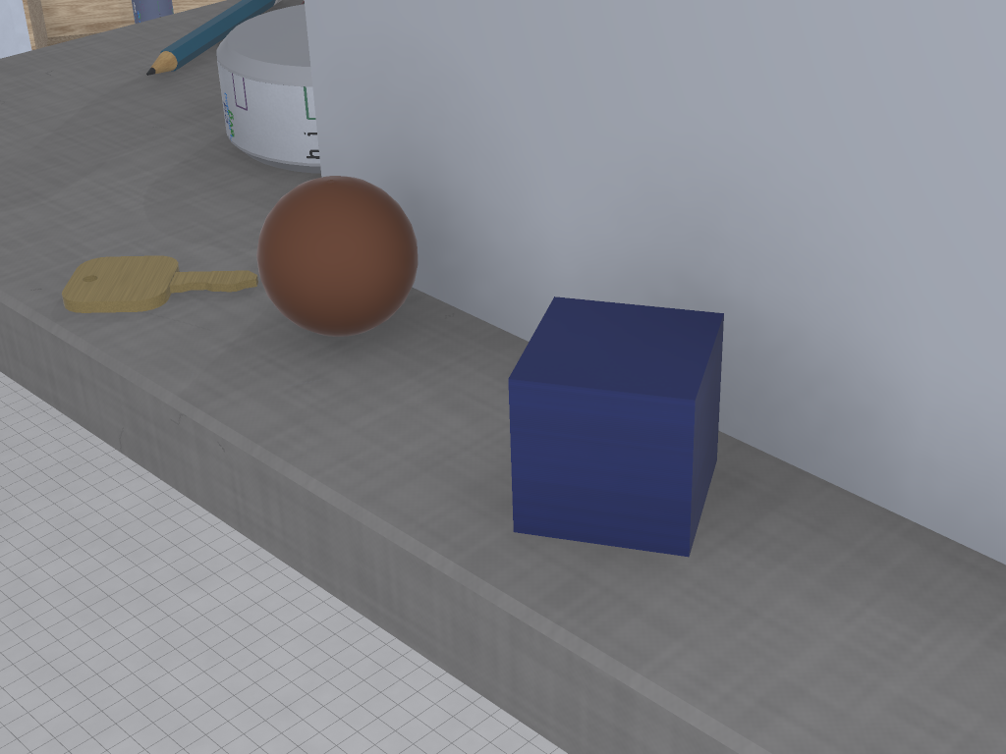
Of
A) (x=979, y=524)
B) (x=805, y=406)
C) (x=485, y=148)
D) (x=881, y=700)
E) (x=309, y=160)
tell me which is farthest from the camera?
(x=309, y=160)

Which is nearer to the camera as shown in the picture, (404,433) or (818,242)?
(818,242)

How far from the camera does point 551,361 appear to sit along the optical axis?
0.282 metres

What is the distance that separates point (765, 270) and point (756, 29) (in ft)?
0.161

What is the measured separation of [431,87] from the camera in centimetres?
35.7

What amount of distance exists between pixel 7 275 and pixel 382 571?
0.553ft

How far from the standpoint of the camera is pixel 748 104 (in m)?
0.286

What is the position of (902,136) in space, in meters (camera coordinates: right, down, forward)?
(0.072, -0.043, 0.263)

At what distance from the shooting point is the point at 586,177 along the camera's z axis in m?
0.327

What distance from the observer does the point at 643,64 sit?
30.2cm

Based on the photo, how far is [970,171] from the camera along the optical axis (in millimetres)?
255

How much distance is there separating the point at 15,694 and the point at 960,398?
5.041 feet

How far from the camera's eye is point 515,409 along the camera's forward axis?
0.280m

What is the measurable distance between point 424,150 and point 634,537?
128mm

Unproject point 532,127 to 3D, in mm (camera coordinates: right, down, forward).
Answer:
(7, -57, 335)

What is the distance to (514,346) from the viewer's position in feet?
1.191

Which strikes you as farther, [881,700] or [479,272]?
[479,272]
